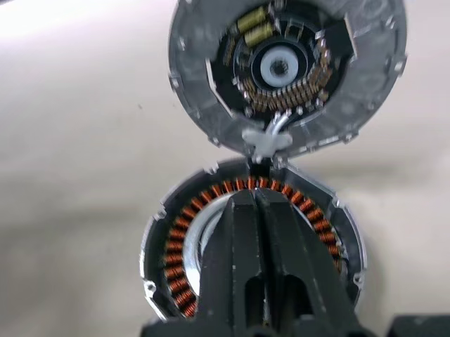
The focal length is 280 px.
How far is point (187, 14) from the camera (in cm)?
9.6
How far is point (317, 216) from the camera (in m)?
0.114
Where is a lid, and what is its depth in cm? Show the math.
Pixel: (283, 78)
Endpoints: (170, 80), (395, 80)
Apparent size = 395 − 170 = 225 px
True size ≈ 8.6 cm
Distance from the camera = focal length × true size ÷ apparent size = 280 × 8.6 ÷ 225 = 10.7 cm
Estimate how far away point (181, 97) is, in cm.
11.5
